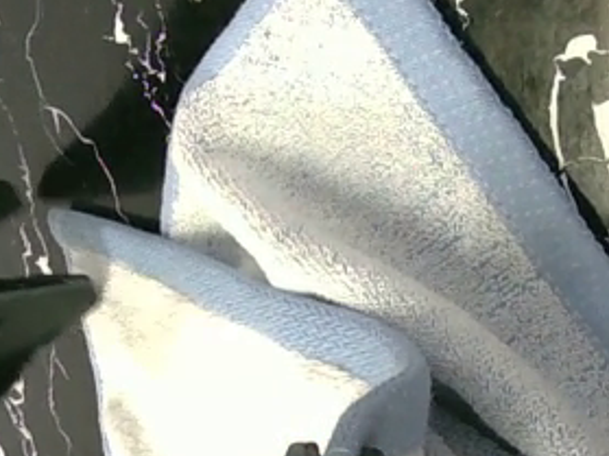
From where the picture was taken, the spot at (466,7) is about 184 mm away.
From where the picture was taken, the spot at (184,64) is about 248 mm away.
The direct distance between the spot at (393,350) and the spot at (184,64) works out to 106 mm.
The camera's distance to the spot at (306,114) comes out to 218 mm.
